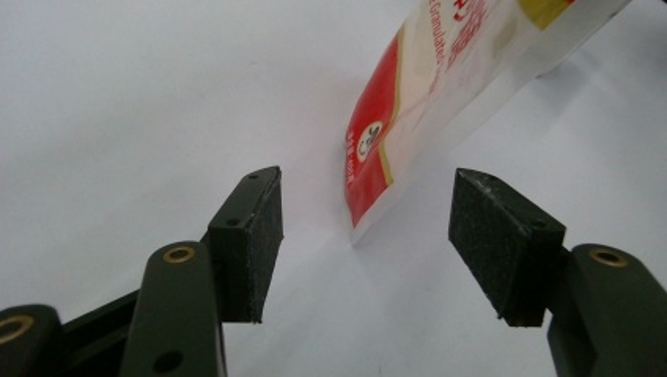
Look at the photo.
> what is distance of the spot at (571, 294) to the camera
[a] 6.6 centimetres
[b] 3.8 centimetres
a
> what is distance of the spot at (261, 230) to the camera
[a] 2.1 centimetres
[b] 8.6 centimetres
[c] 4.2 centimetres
b
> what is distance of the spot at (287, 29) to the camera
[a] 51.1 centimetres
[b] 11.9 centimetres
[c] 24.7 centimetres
c
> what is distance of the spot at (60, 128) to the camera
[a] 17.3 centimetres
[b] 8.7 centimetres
a
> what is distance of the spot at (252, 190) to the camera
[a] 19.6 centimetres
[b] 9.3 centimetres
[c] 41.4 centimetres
b
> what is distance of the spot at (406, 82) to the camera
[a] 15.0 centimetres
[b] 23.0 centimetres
a
